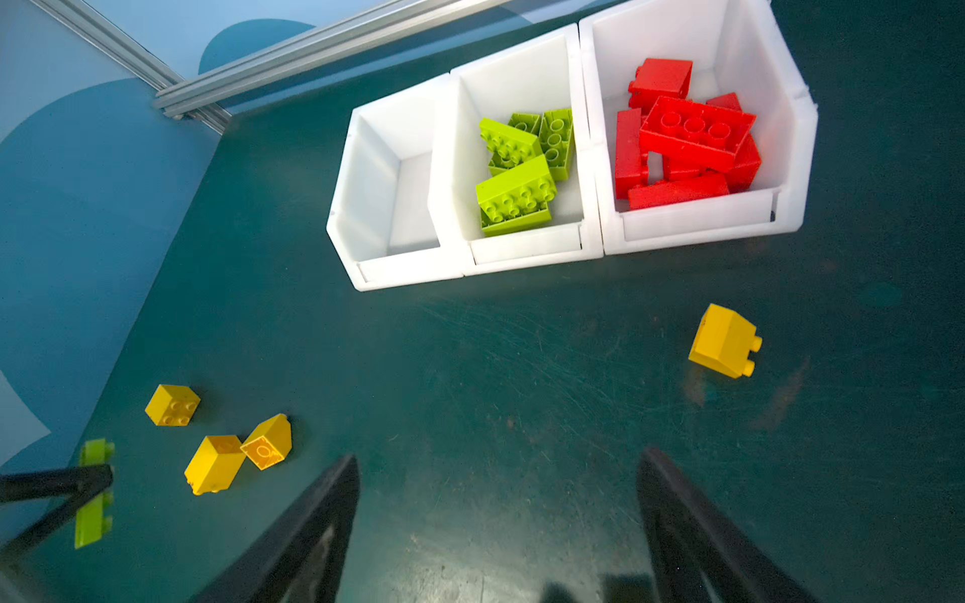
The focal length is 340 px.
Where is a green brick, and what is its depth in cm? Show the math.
Position in the image: (558, 120)
Opposite edges: (554, 110), (559, 180)
Size in the image = √((559 - 554)² + (180 - 110)²) = 70 px
Physical size ≈ 7.0 cm
Depth = focal length × physical size / size in the image = 340 × 7.0 / 70 = 34.0 cm
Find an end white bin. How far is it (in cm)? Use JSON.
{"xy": [725, 34], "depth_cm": 26.8}
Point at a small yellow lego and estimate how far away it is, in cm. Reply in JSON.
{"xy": [216, 463], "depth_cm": 34.3}
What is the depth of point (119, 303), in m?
0.544
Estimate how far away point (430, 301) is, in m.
0.344
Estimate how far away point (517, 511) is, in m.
0.250
